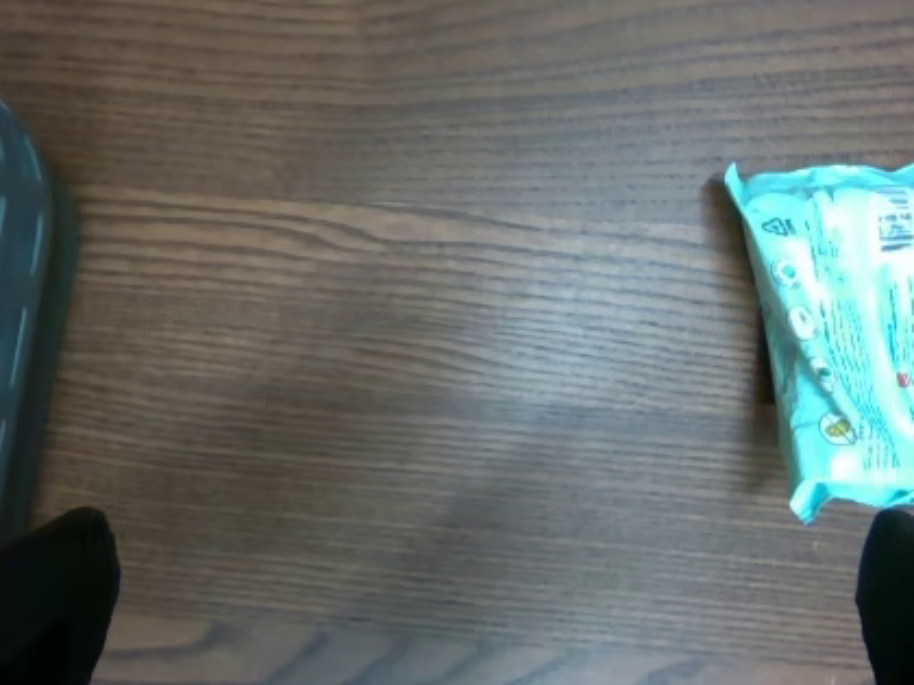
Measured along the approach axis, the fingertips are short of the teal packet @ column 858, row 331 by 0.149 metres.
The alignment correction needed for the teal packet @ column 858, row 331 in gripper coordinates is 0.136 metres right and 0.048 metres down.
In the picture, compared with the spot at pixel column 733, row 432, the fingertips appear lower.
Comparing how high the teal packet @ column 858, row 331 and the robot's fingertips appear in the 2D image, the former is higher.
